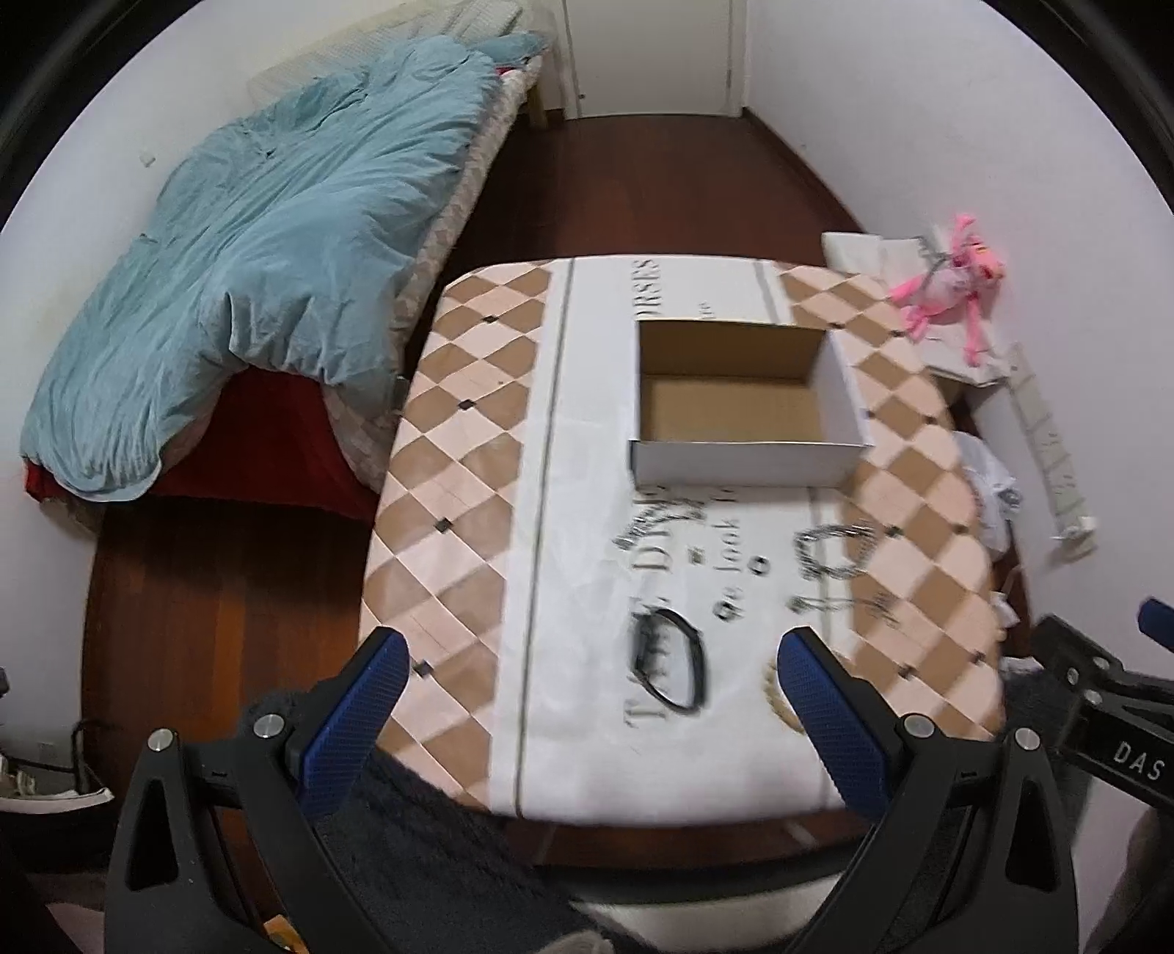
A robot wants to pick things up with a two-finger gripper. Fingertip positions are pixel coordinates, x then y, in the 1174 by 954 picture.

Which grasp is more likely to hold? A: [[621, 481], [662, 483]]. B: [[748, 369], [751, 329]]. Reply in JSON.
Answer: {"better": "B", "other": "slips"}

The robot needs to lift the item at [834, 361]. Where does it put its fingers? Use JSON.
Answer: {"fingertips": [[775, 493], [776, 437]]}

